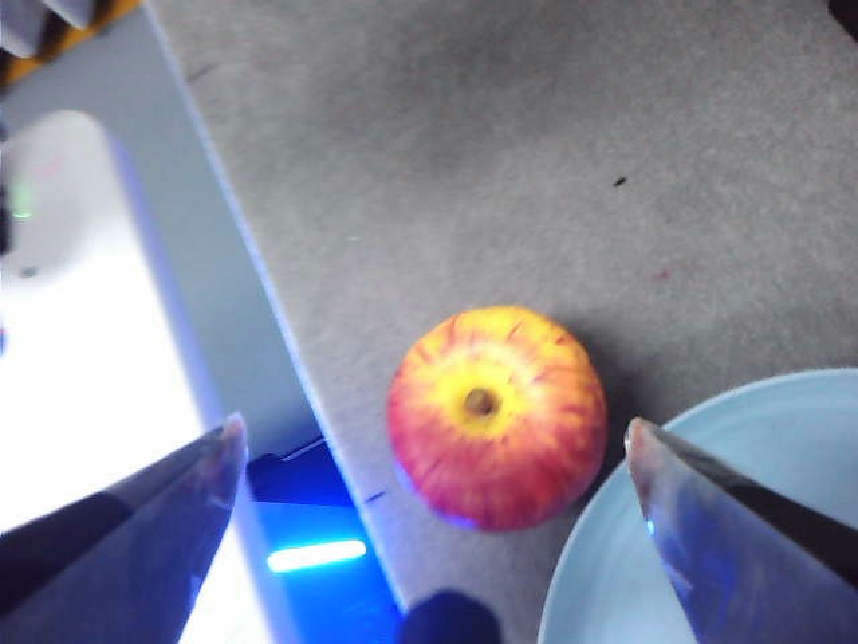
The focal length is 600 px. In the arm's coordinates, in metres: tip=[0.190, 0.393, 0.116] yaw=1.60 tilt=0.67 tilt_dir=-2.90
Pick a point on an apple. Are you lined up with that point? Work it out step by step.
Apple: at (496, 415)
Spot straight below the gripper: (462, 451)
Gap right in the image: about 0.010 m
Gap up in the image: about 0.011 m
Image right, in the arm's axes = (cos(yaw), sin(yaw)) = (cos(1.60), sin(1.60)) = (-0.029, 1.000)
Image up, in the arm's axes = (-sin(yaw), cos(yaw)) = (-1.000, -0.029)
Move = gap right * image right + gap up * image up = 0.010 * (-0.029, 1.000) + 0.011 * (-1.000, -0.029) = (-0.011, 0.010) m
Goal = tip + move = (0.190, 0.393) + (-0.011, 0.010) = (0.179, 0.403) m
Length of the move = sqrt((-0.011)^2 + 0.010^2) = 0.015 m
Lined up (within 0.02 m)? 0.015 < 0.02, so yes
